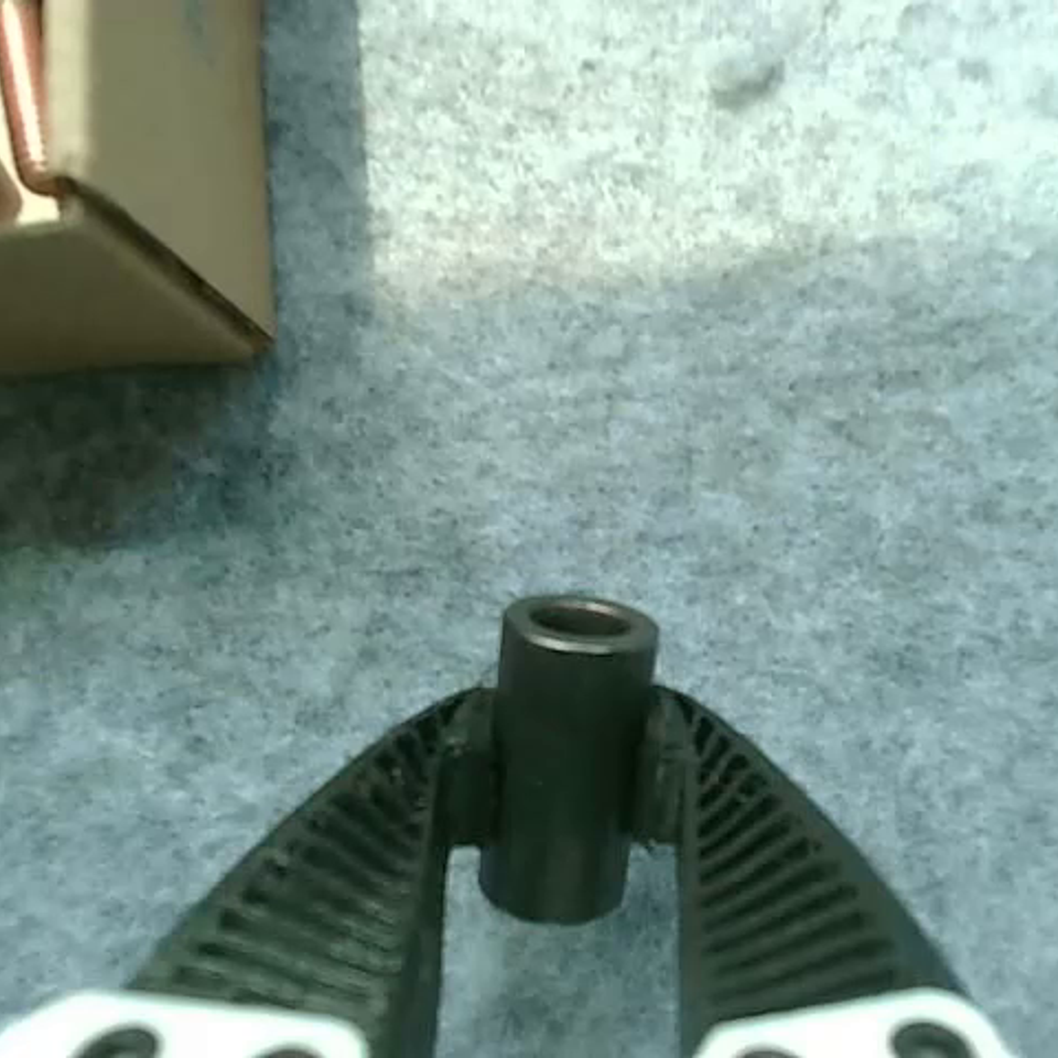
The longest side of the sleeve at (565, 781) is approximately four centimetres.
The span of the sleeve at (565, 781) from edge to edge is two centimetres.
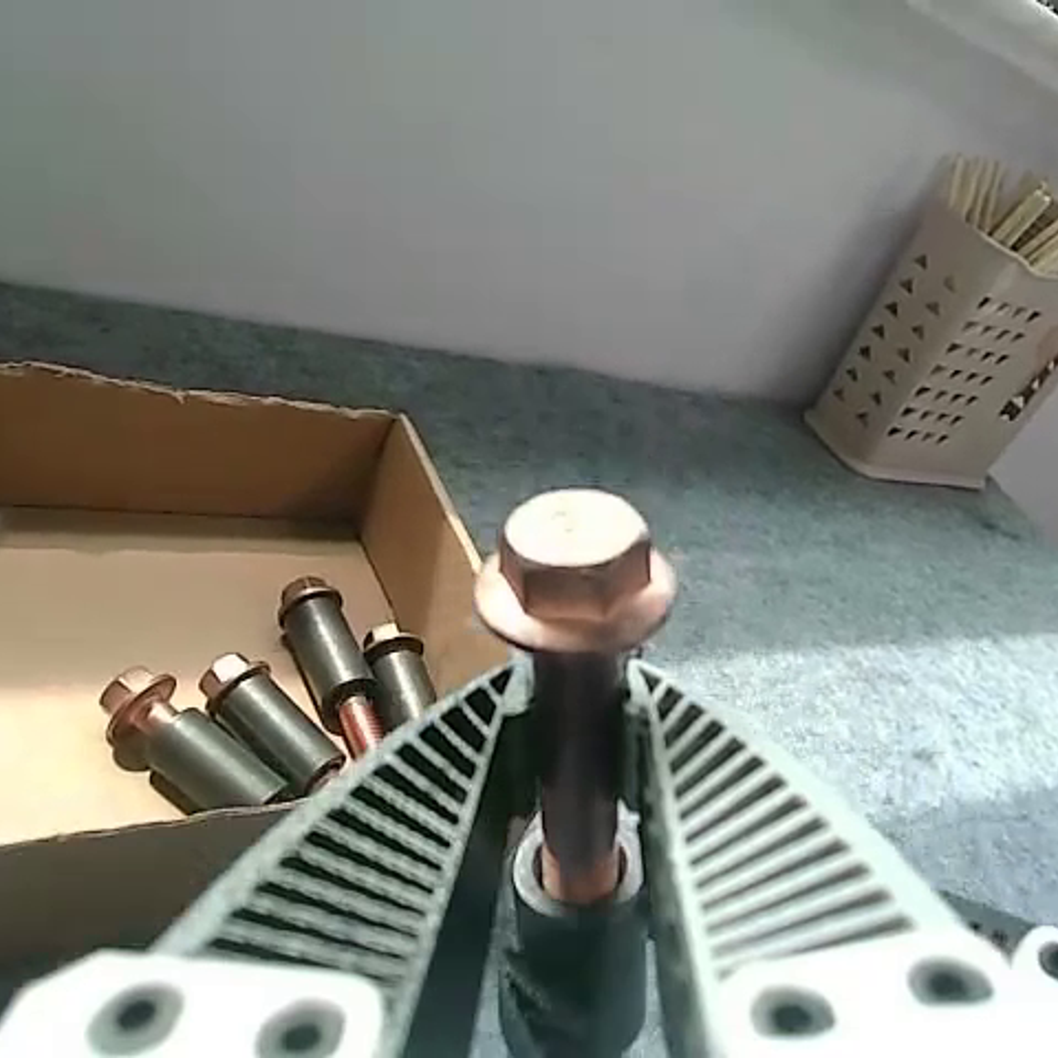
The span of the beige perforated holder at (973, 331) from edge to edge is twelve centimetres.
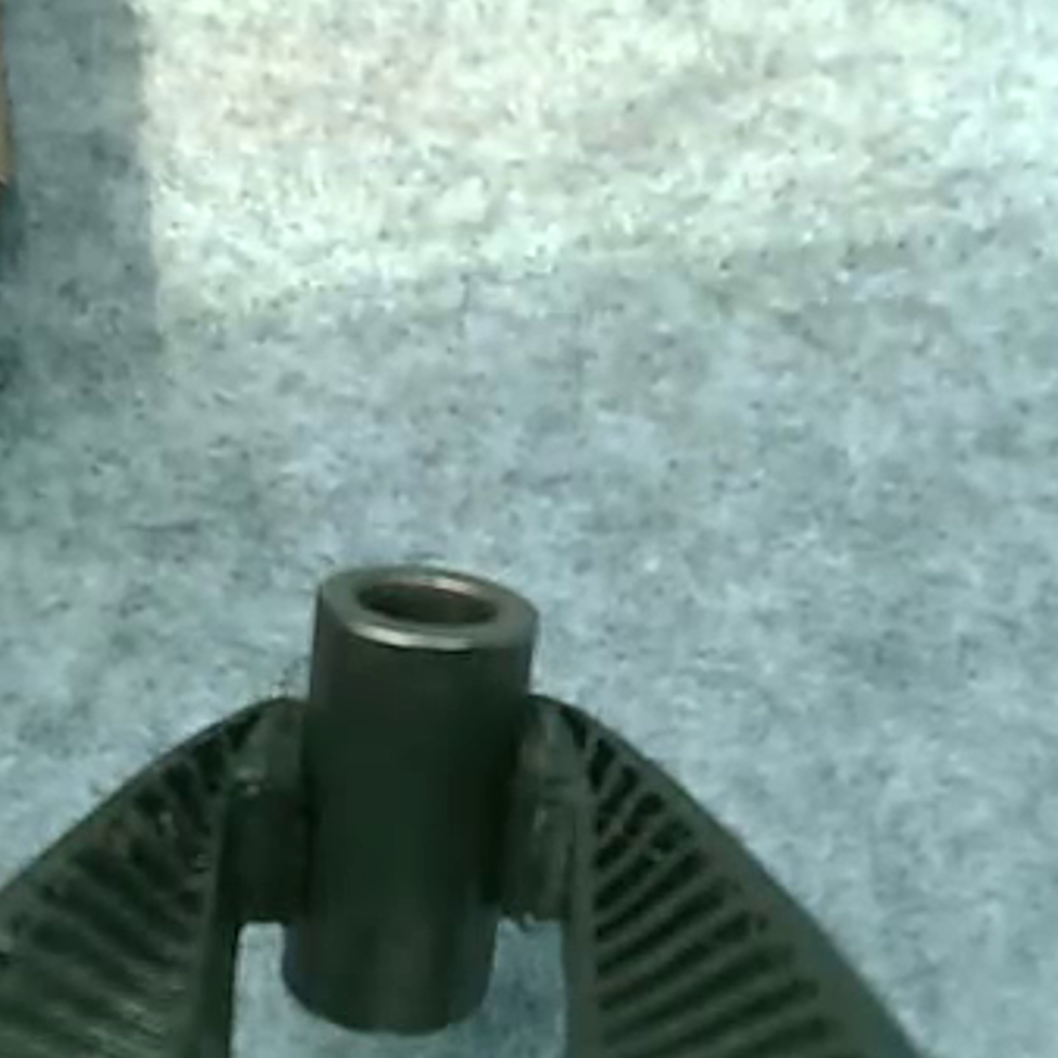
The span of the dark sleeve at (405, 790) from edge to edge is two centimetres.
